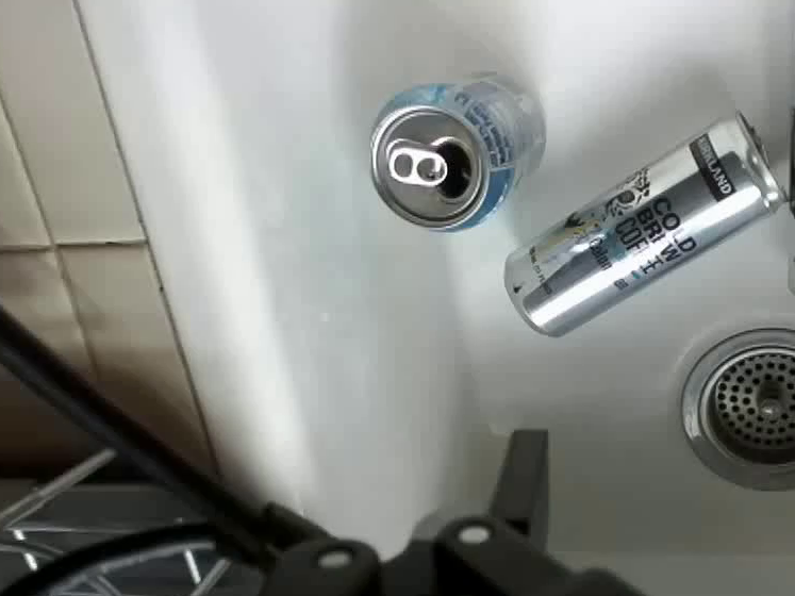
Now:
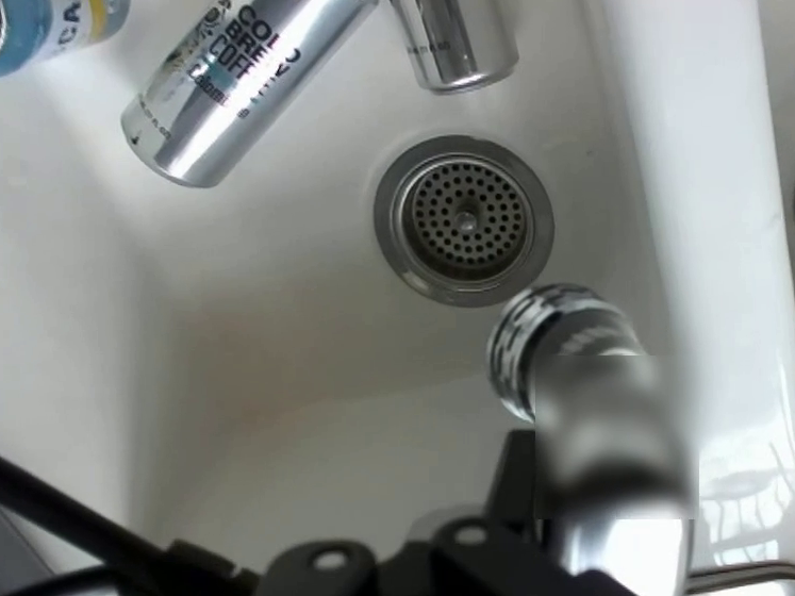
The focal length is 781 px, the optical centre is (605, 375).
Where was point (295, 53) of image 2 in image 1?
[690, 242]
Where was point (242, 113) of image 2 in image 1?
[618, 282]
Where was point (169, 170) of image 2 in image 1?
[532, 317]
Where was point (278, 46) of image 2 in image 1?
[675, 233]
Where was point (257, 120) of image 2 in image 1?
[628, 291]
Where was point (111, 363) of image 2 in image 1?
[428, 480]
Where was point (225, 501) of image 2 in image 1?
out of view
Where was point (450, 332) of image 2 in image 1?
[721, 507]
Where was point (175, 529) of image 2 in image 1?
out of view
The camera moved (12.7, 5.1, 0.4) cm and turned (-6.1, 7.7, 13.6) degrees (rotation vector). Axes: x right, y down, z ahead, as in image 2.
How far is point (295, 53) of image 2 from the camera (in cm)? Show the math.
Match in image 1: (690, 242)
Lens distortion: small
With the camera's turn undone = (690, 242) rotated by (6.1, -7.7, -13.6) degrees = (542, 151)
Disparity in x = 542 − 295 = 247 px
Pixels from centre = 542 − 605 = -63 px
Depth = (focal length × move right − pixels from centre × move ahead) / disparity = (781 × 12.7 − (-63) × 0.4) / 247 = (9918.7 − (-25.2)) / 247 = 9943.9 / 247 = 40.3 cm
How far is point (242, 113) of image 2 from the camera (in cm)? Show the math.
Match in image 1: (618, 282)
Lens distortion: small
With the camera's turn undone = (618, 282) rotated by (6.1, -7.7, -13.6) degrees = (480, 208)
Disparity in x = 480 − 242 = 238 px
Pixels from centre = 480 − 605 = -125 px
Depth = (focal length × move right − pixels from centre × move ahead) / disparity = (781 × 12.7 − (-125) × 0.4) / 238 = (9918.7 − (-50)) / 238 = 9968.7 / 238 = 41.9 cm
